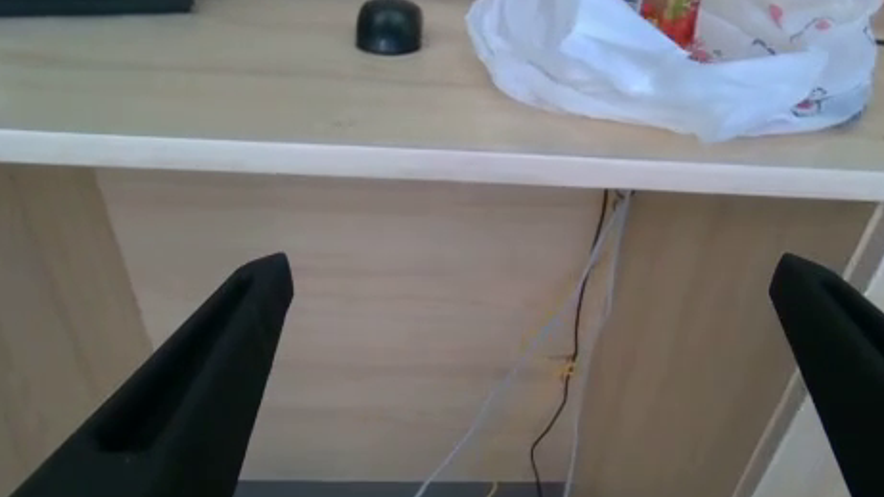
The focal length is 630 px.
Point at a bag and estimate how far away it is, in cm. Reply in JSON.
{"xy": [574, 54], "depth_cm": 32.6}
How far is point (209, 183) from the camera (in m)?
0.854
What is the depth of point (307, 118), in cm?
38.1
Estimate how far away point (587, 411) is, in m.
1.077
